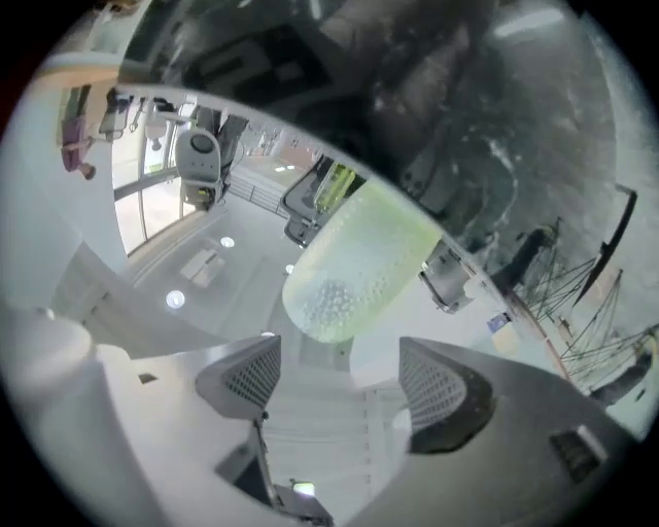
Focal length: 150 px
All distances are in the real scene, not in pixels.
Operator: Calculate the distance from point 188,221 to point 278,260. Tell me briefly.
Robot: I'd say 2.55 m.
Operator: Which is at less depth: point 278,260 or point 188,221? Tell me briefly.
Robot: Point 188,221, it seems.
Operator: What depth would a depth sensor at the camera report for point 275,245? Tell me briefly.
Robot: That's 4.25 m.
